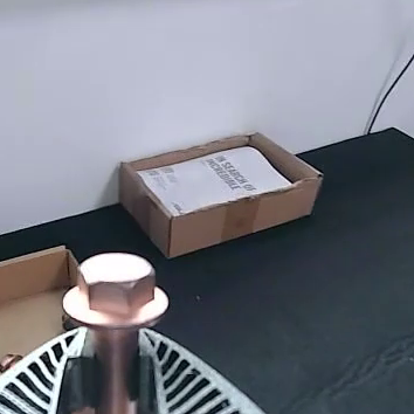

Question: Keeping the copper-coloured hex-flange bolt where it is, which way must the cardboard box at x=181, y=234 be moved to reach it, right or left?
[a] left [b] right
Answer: [a] left

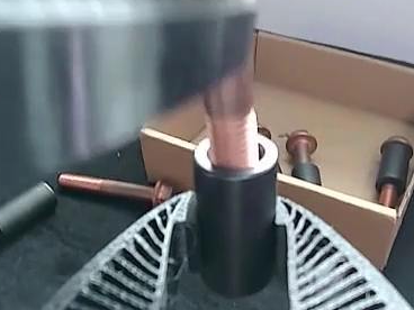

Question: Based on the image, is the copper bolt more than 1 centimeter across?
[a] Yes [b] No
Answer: [a] Yes

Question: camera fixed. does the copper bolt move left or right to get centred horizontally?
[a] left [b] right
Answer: [a] left

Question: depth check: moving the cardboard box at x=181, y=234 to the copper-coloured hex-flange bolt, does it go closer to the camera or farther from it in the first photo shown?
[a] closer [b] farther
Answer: [a] closer

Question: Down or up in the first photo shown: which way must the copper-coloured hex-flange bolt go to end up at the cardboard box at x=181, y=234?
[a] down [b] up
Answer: [b] up

